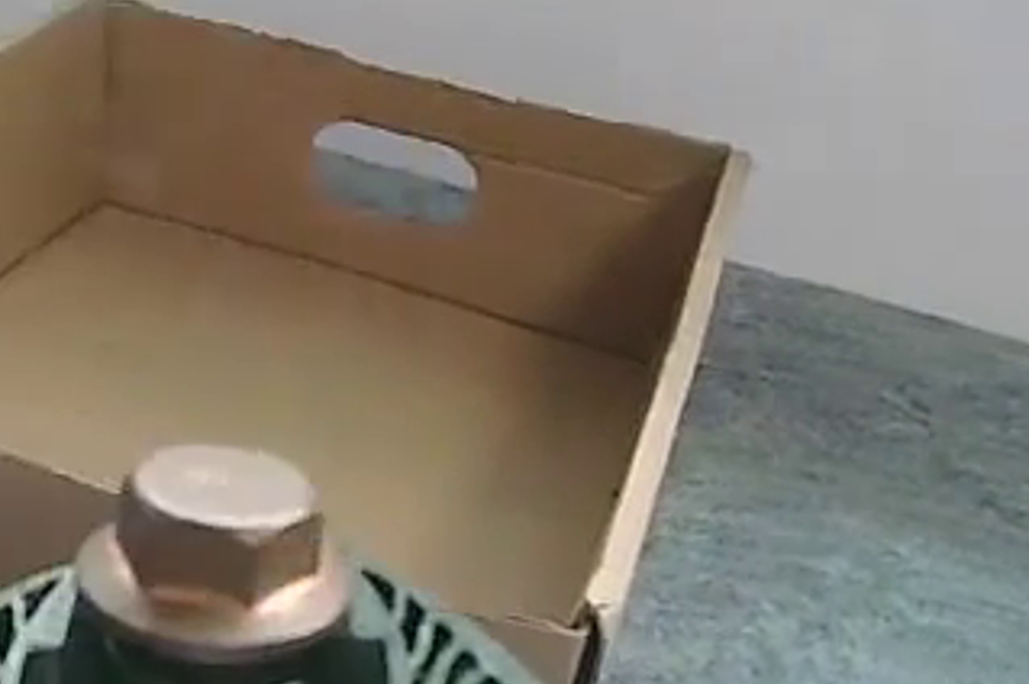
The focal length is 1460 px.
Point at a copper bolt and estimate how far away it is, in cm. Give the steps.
Location: (214, 569)
Edge pixels: (211, 446), (211, 659)
Span in the image = 659 − 446 = 213 px
Real span ≈ 1.6 cm
Distance = focal length × real span ÷ span in the image = 1460 × 1.6 ÷ 213 = 11.0 cm
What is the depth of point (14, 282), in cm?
39.4
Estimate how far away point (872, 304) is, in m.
0.447
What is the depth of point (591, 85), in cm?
43.5
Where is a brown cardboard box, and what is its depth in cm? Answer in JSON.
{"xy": [79, 256], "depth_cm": 41.1}
